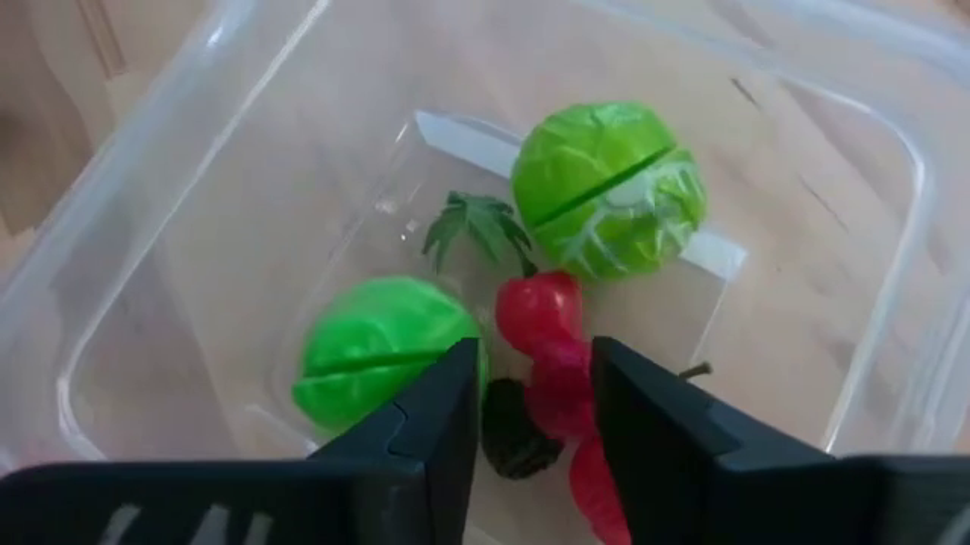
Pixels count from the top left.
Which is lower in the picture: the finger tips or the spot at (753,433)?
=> the spot at (753,433)
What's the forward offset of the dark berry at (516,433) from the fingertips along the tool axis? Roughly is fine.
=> ~1 cm
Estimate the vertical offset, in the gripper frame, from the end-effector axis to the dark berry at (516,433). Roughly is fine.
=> down: 3 cm
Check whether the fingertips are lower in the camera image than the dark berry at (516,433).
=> no
